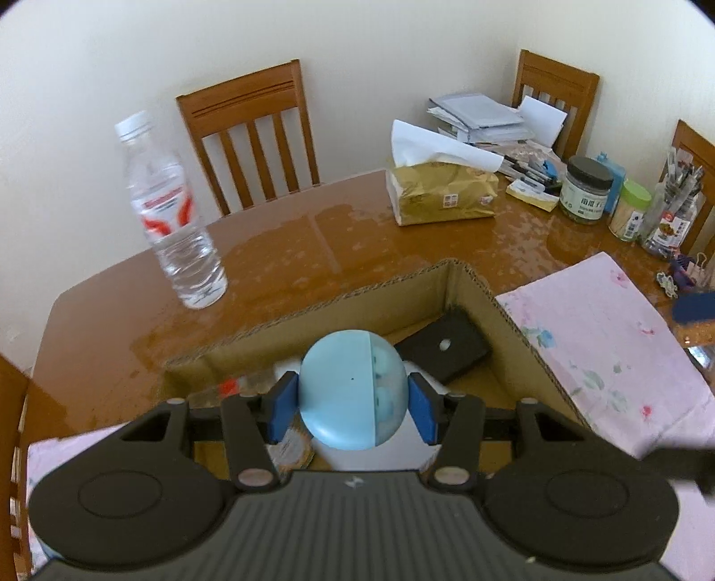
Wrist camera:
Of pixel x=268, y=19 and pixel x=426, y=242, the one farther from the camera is pixel x=268, y=19.
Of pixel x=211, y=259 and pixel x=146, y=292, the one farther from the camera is pixel x=146, y=292.
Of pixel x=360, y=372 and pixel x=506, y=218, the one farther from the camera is pixel x=506, y=218.
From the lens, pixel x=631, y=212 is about 32.2 cm away.
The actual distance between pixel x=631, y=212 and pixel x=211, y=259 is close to 53.4 cm.
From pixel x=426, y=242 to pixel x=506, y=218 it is 12.6 cm.
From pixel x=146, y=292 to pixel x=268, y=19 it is 89.8 cm.
